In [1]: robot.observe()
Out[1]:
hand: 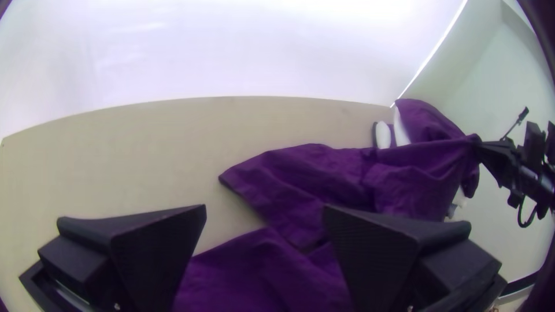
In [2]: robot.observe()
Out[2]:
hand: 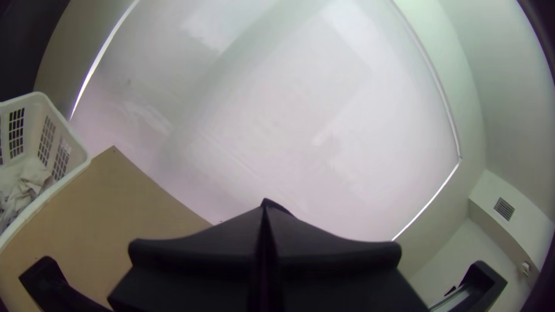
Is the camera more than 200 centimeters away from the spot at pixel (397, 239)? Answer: No
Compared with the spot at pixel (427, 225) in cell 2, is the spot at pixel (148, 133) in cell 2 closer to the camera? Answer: Yes
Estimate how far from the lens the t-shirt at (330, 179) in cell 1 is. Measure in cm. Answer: I'd say 27.0 centimeters.
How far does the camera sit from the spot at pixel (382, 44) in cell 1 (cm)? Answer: Approximately 50.6 centimeters.
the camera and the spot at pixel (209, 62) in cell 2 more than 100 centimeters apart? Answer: No
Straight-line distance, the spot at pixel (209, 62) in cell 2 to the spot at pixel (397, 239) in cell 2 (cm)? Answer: I'd say 144.6 centimeters.
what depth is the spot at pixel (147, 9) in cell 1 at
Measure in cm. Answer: The camera is 24.7 centimeters from the spot at pixel (147, 9) in cell 1.
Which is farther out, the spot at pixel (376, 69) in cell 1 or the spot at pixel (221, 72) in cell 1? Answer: It would be the spot at pixel (376, 69) in cell 1.
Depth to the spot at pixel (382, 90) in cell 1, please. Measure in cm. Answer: Roughly 72.8 centimeters.
